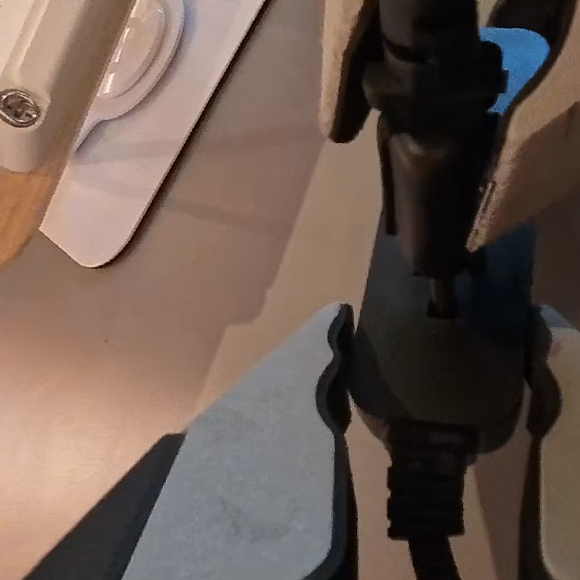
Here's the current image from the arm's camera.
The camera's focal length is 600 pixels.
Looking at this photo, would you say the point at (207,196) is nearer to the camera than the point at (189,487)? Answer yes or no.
no
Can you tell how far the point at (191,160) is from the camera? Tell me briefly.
Depth: 33.1cm.
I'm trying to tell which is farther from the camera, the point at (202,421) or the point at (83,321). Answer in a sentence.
I think the point at (83,321).
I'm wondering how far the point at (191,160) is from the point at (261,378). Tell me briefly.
Looks like 23.8cm.
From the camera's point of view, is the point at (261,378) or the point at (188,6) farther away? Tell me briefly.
Looks like the point at (188,6).
